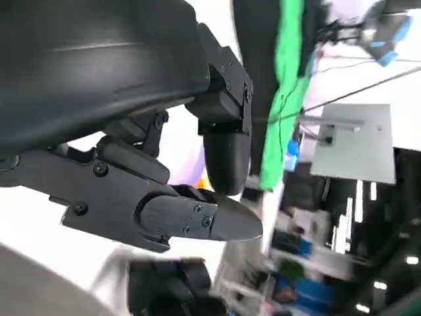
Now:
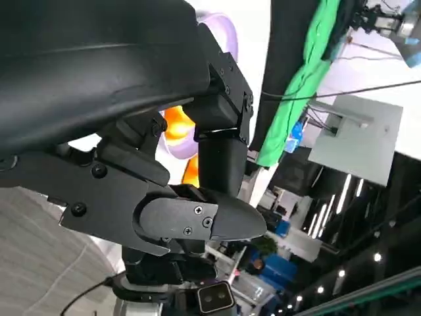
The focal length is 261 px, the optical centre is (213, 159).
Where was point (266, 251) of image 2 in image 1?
[294, 277]
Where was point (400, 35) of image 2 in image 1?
[364, 41]
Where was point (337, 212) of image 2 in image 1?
[358, 221]
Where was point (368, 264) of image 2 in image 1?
[404, 269]
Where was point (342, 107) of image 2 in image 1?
[331, 116]
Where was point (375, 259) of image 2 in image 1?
[408, 262]
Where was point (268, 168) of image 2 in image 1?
[271, 190]
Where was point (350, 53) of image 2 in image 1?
[324, 66]
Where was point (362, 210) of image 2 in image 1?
[381, 214]
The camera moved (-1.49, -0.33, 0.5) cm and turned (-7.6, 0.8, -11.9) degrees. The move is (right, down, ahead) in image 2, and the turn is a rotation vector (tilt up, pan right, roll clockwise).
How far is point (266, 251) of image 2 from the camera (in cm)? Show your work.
Match in image 1: (294, 277)
Lens distortion: small
Without the rotation = (294, 277) rotated by (7.6, -0.8, 11.9) degrees = (265, 250)
Parallax in x = 265 - 266 = -1 px, too small to triangulate
Estimated depth ≈ 395.6 cm
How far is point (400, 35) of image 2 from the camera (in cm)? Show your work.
Match in image 1: (364, 41)
Lens distortion: small
Without the rotation = (364, 41) rotated by (7.6, -0.8, 11.9) degrees = (394, 34)
Parallax in x = 394 - 400 = -6 px, too small to triangulate
Estimated depth ≈ 82.7 cm
